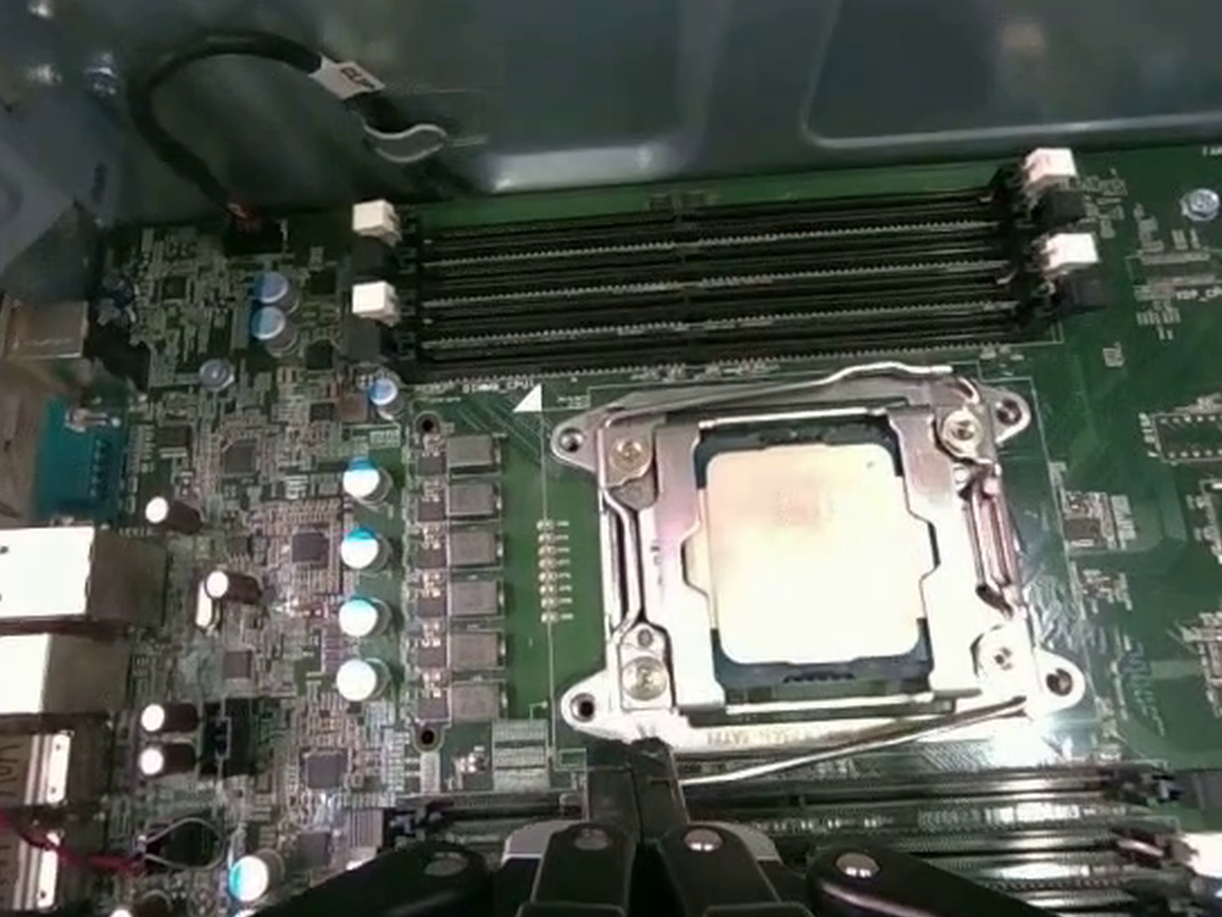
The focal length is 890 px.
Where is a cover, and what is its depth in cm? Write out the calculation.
Position in the image: (634, 558)
Endpoints: (782, 384), (826, 739)
Size in pixels = √((826 − 782)² + (739 − 384)²) = 358 px
Actual size ≈ 7.3 cm
Depth = focal length × actual size / size in pixels = 890 × 7.3 / 358 = 18.1 cm
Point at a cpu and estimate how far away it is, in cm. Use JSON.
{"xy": [807, 551], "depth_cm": 17.7}
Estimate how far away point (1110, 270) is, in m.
0.199
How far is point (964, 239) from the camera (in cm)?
19.8
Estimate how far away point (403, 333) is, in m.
0.192
